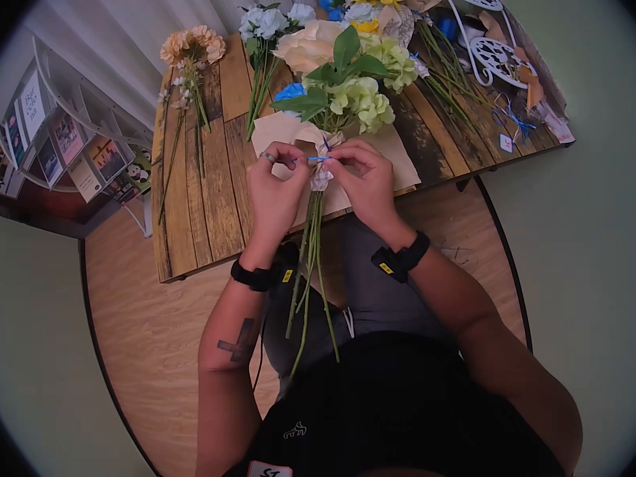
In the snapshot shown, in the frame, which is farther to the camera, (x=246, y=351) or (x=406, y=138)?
(x=406, y=138)

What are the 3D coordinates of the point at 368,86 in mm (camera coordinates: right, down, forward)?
(68, -209, 285)

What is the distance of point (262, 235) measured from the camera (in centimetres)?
33.1

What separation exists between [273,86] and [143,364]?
1813 mm

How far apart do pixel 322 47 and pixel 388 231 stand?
10.65 inches

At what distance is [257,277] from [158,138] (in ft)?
1.839

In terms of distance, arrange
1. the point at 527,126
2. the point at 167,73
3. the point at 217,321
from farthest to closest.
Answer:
the point at 167,73, the point at 527,126, the point at 217,321

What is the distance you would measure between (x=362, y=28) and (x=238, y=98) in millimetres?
350

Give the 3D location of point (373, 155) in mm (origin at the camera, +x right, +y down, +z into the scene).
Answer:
(77, -117, 324)

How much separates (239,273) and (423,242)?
276mm

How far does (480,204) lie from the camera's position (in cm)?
106.7

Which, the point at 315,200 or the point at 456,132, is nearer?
the point at 315,200

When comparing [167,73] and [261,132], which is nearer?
[261,132]

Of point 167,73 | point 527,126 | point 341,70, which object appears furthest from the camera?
point 167,73

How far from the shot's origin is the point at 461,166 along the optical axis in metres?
0.410

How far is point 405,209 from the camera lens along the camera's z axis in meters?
1.016

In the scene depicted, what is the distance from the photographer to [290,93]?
363mm

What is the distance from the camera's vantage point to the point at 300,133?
1.153 ft

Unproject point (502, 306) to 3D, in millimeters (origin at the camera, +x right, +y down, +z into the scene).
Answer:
(930, 350, 942)

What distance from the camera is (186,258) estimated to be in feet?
1.523

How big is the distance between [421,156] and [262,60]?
457 mm

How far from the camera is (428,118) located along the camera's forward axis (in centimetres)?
44.0

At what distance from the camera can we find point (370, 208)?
0.332 m
